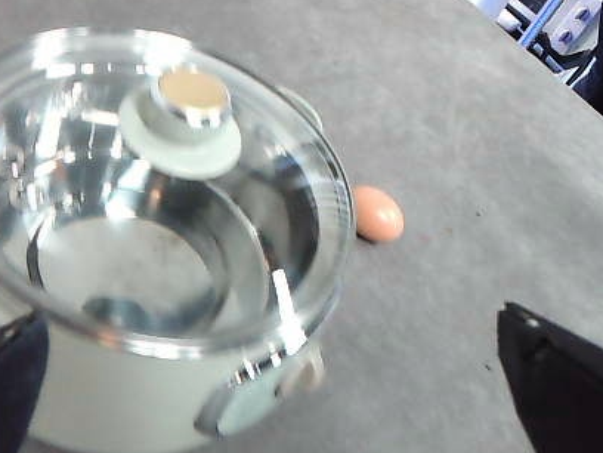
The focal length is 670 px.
the spot at [416, 224] distance to camera (cm): 65.6
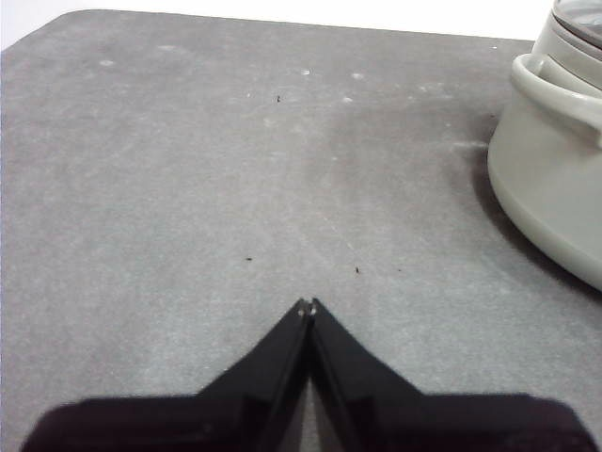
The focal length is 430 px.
the spot at [395, 136] distance to camera (cm): 41.8
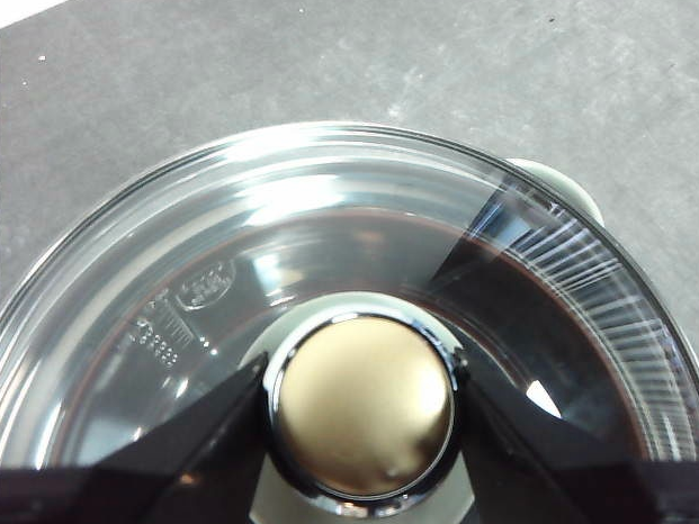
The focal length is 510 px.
the spot at [221, 83] distance to camera (cm): 41.8
